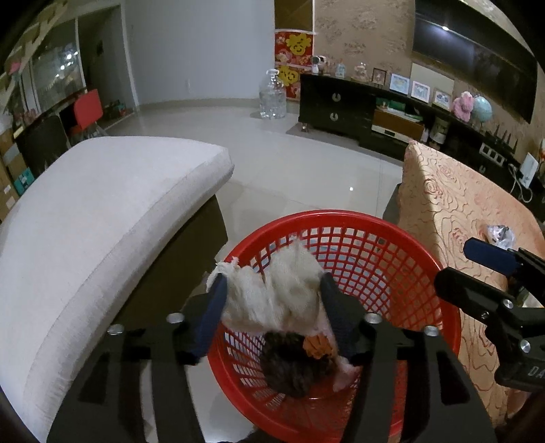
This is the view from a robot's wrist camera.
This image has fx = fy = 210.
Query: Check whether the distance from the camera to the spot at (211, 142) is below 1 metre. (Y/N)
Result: N.
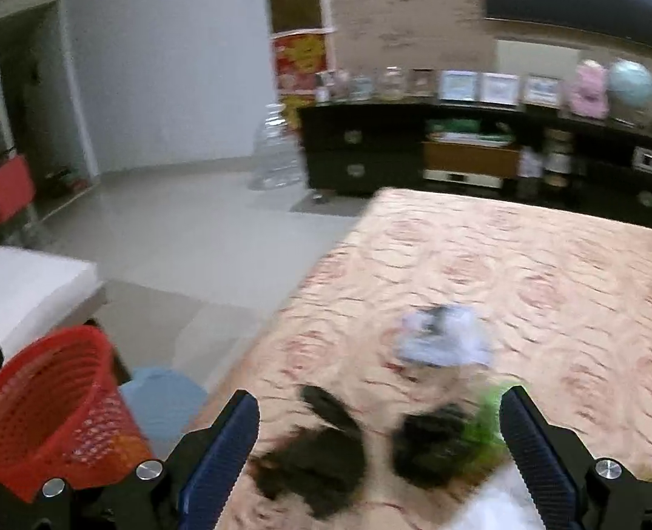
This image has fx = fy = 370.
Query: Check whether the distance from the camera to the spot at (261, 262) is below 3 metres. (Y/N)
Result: Y.
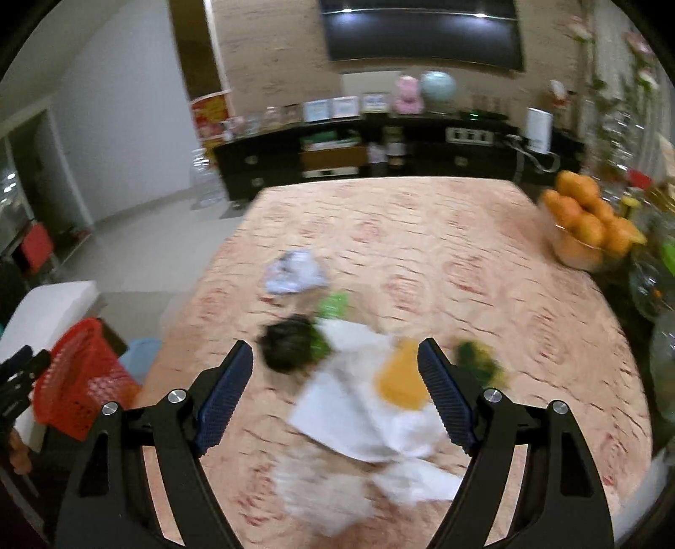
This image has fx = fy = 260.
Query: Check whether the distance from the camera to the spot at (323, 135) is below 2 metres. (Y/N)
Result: Y.
